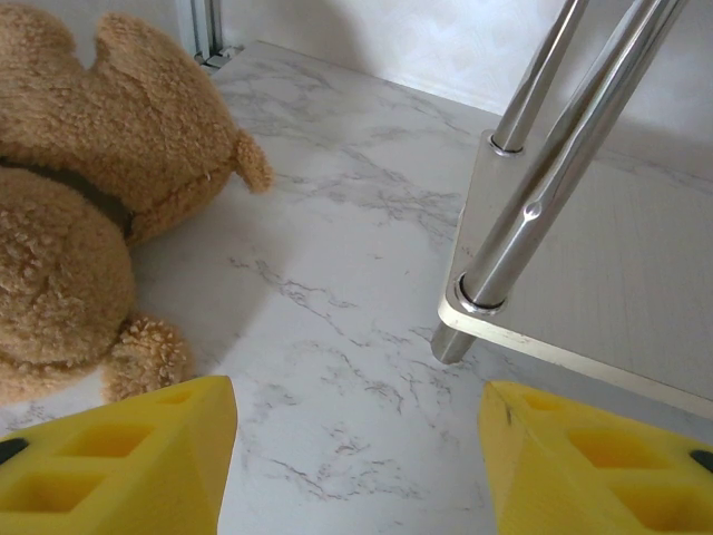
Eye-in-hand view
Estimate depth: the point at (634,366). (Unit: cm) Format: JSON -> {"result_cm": 23.2}
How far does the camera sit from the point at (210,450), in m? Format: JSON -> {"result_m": 0.081}
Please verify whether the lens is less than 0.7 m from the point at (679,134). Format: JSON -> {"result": true}
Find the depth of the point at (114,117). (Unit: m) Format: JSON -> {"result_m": 0.239}
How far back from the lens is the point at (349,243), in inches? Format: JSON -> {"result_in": 13.6}
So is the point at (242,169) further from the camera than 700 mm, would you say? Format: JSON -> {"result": false}
